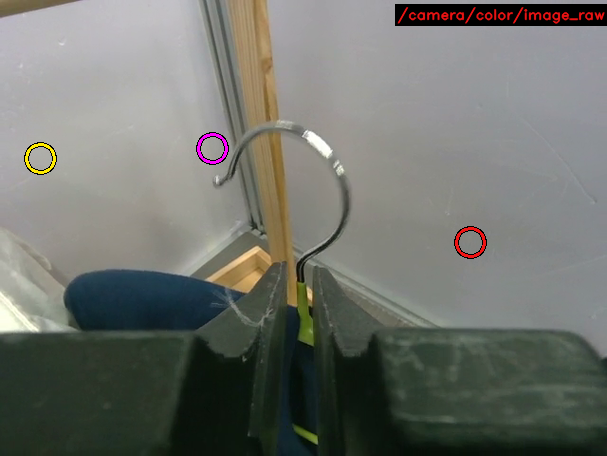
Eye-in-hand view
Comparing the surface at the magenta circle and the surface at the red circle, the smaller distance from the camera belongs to the surface at the red circle.
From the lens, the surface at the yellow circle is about 0.515 m away.
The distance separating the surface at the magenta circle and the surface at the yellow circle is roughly 0.301 m.
